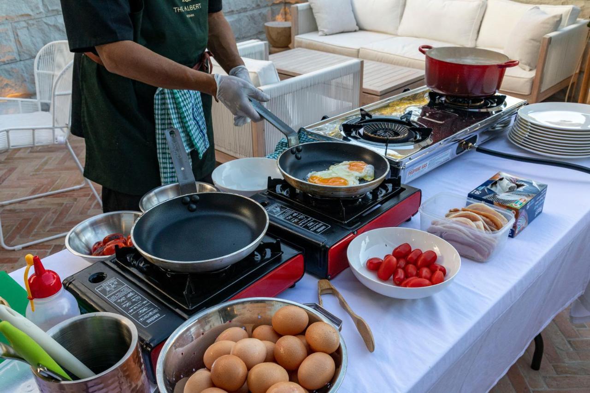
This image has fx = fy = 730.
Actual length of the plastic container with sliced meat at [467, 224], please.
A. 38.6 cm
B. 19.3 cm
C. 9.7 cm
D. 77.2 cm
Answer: B
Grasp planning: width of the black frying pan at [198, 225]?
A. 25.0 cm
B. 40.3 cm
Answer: A
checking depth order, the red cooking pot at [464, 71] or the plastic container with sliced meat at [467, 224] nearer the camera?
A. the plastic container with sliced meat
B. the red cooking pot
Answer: A
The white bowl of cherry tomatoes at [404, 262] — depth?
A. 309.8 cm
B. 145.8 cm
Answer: B
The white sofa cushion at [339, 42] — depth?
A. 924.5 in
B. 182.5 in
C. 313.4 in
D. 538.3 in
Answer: B
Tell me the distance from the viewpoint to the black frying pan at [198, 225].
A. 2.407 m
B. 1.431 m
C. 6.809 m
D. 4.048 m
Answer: B
